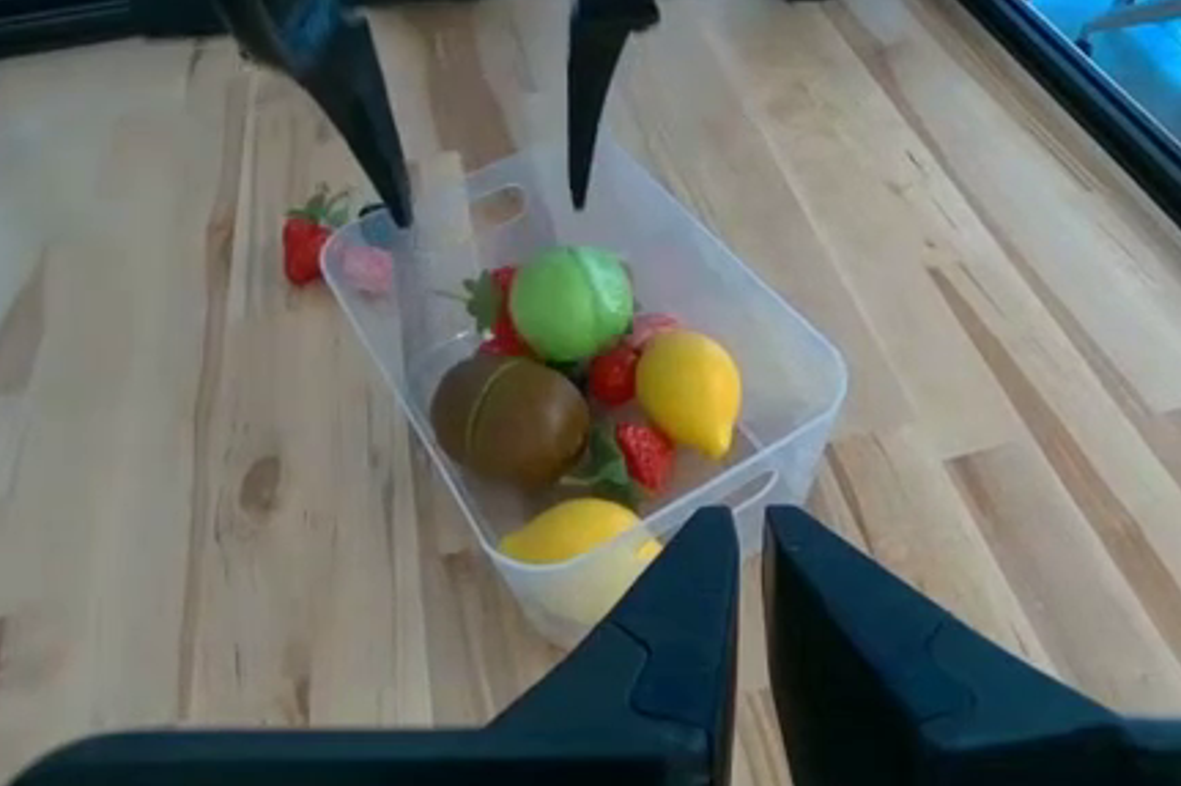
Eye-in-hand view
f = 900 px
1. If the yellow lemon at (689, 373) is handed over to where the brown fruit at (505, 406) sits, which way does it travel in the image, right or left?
Left
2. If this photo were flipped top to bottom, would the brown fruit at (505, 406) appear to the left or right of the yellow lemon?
Left
